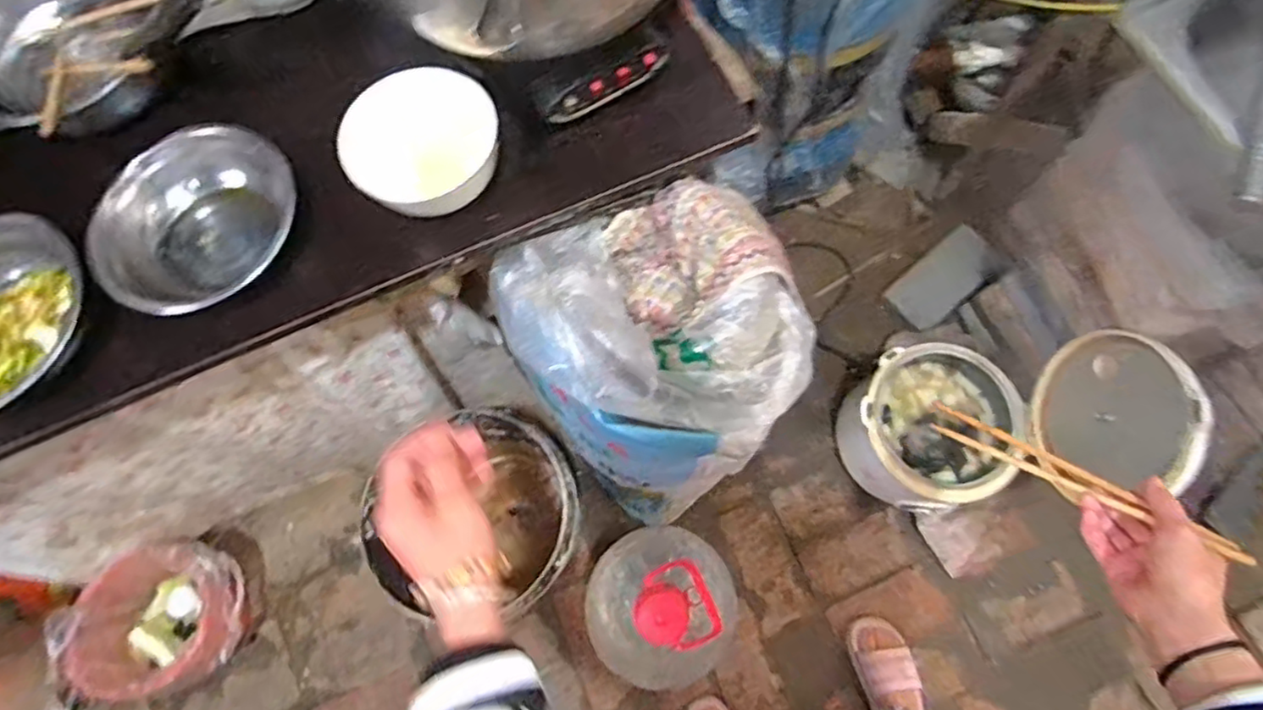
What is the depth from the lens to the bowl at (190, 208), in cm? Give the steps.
Edge pixels: (90, 219), (294, 219)
Physical size across the line of sight ≈ 19.4 cm
Size in pixels = 294 - 90 = 204 px
Focal length ≈ 650 px
Depth = focal length × physical size / size in pixels = 650 × 19.4 / 204 = 61.8 cm
